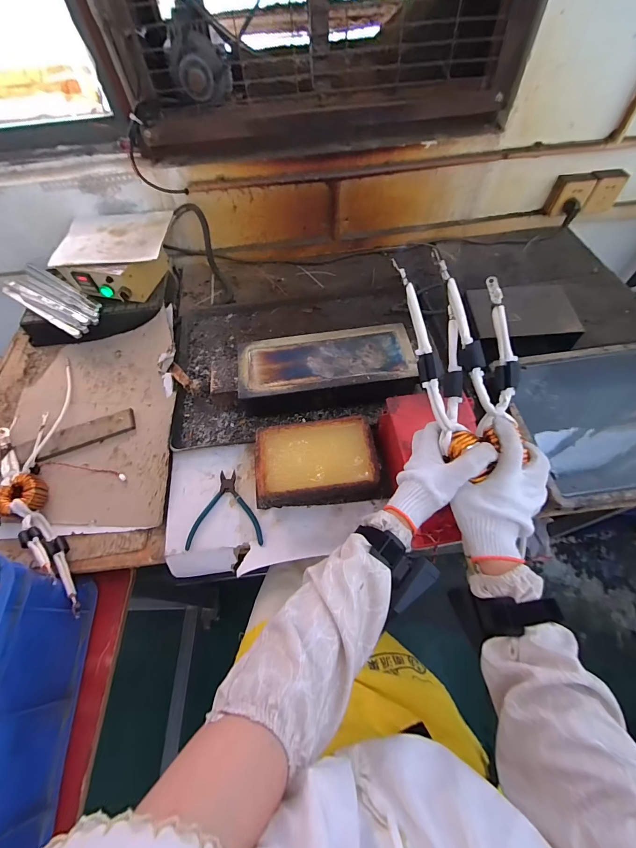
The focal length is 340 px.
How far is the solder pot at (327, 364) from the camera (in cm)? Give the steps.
Endpoints: (237, 382), (416, 358)
True size ≈ 36.7 cm
Size in pixels = √((416 − 237)² + (382 − 358)²) = 181 px
Distance = focal length × true size / size in pixels = 340 × 36.7 / 181 = 68.9 cm
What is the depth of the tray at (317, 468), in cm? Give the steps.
Endpoints: (254, 463), (380, 464)
True size ≈ 22.6 cm
Size in pixels = √((380 − 254)² + (464 − 463)²) = 126 px
Distance = focal length × true size / size in pixels = 340 × 22.6 / 126 = 61.0 cm
